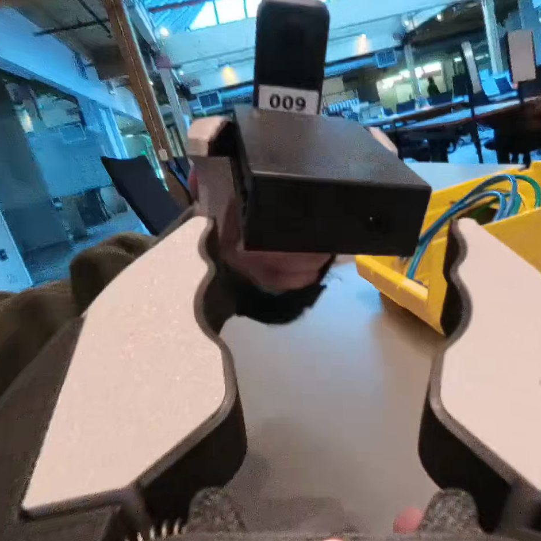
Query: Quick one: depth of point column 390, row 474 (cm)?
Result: Its depth is about 29.5 centimeters.
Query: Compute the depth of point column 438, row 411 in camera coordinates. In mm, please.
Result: Somewhere near 70 millimeters.
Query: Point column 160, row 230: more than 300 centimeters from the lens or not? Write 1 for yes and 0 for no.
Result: 0
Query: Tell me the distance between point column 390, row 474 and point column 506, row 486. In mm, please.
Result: roughly 258 millimeters
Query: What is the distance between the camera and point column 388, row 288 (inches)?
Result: Roughly 19.1 inches.
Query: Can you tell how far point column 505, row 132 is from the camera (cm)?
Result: Depth: 336.5 centimeters.
